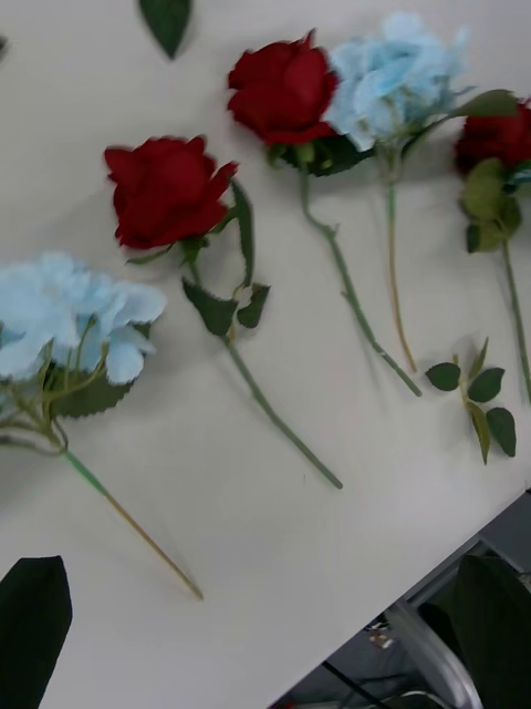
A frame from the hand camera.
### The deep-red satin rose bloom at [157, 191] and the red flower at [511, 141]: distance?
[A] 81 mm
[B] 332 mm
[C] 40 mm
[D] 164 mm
[B] 332 mm

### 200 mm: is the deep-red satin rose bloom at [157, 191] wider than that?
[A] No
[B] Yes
[A] No

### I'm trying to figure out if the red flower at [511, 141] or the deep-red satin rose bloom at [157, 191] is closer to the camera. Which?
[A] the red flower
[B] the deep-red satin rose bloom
[B] the deep-red satin rose bloom

